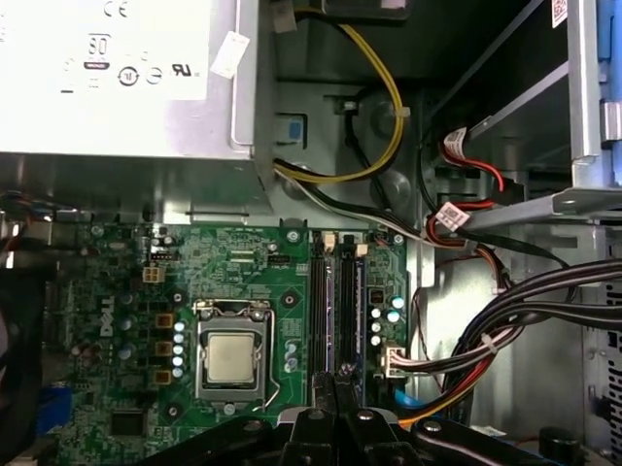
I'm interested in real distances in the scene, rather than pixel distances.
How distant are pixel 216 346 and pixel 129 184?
0.409ft

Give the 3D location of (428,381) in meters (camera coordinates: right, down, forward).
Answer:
(0.084, 0.101, 0.271)

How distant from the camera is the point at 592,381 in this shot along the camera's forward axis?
0.924ft

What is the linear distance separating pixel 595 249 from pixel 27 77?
0.958ft

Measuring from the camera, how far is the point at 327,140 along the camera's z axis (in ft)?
0.925

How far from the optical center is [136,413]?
0.252m

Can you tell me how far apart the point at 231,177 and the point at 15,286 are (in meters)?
0.131

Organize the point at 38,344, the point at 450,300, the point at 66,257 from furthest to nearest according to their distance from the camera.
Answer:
the point at 450,300
the point at 66,257
the point at 38,344

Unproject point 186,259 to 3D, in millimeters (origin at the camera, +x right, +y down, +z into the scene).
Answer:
(-84, 15, 261)

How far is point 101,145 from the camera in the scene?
12.2 cm

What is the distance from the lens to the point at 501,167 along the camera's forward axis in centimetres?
27.0

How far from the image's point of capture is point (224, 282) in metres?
0.262

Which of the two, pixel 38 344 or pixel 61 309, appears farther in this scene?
pixel 61 309

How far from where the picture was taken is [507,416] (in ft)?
0.926

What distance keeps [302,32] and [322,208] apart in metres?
0.113

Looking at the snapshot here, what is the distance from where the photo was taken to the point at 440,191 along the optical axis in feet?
0.910

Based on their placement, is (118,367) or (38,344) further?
(118,367)

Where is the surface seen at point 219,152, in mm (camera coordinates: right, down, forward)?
(-29, -27, 124)

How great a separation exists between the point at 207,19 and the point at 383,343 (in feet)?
0.673

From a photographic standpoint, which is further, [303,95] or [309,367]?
[303,95]

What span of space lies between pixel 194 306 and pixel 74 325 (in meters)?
0.083

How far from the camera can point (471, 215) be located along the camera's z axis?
0.197 meters

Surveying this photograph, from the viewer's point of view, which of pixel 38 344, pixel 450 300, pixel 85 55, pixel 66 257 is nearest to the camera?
pixel 85 55
